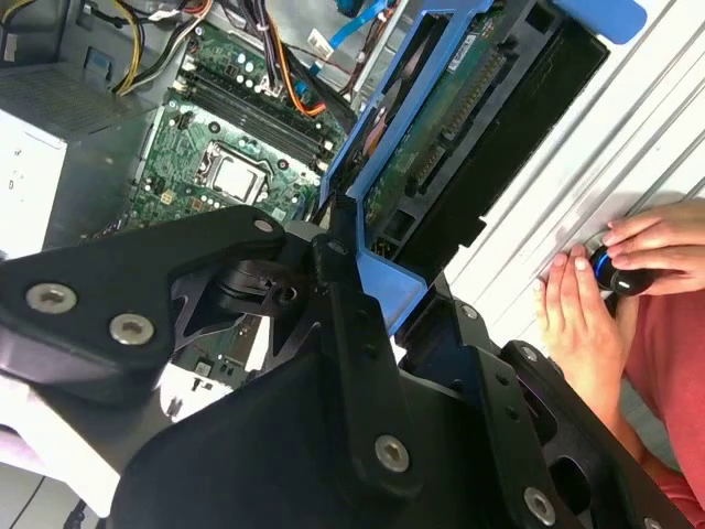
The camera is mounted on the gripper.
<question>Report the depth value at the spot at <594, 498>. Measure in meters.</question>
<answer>Estimated at 0.092m.</answer>
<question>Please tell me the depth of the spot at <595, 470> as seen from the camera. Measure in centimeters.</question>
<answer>I'd estimate 9.5cm.</answer>
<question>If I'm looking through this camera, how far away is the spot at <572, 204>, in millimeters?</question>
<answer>Approximately 481mm.</answer>
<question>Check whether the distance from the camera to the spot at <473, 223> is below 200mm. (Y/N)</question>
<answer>Y.</answer>
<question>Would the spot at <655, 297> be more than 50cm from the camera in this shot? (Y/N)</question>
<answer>Y.</answer>
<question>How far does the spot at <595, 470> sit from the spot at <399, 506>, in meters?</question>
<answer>Roughly 0.058m.</answer>
